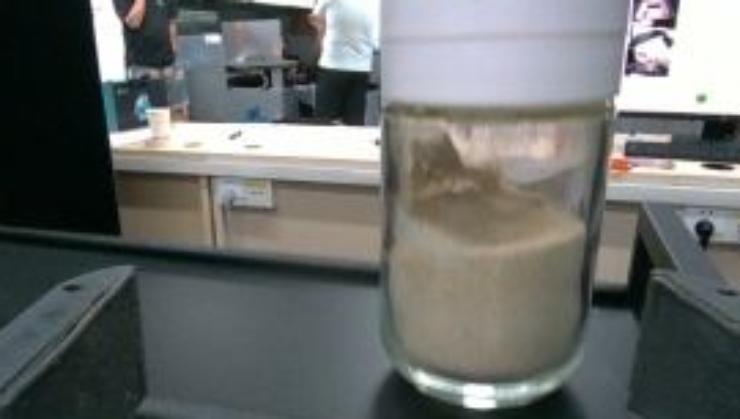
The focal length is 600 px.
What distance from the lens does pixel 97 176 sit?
1243 millimetres

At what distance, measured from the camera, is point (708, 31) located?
176.0 cm

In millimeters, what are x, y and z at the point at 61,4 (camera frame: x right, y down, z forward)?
(-594, -395, 1138)

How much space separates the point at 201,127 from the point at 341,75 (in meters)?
2.032

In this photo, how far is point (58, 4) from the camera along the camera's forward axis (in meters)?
1.137

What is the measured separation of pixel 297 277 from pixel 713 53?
1.859 meters

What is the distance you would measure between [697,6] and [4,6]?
174.0cm

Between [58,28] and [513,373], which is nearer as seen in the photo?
[513,373]

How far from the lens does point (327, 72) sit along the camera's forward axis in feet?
13.297

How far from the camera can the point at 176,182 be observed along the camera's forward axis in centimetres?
161.0

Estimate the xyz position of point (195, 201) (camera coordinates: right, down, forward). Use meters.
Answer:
(-0.475, -0.021, 1.603)

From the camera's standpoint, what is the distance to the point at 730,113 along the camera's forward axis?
1.774m

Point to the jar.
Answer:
[491, 184]

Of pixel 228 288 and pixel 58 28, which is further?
pixel 58 28

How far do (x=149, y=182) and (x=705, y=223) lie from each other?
1404 mm

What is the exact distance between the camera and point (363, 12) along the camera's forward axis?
3.926 meters

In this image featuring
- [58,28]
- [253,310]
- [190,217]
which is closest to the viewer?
[253,310]

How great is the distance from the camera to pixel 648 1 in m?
1.806
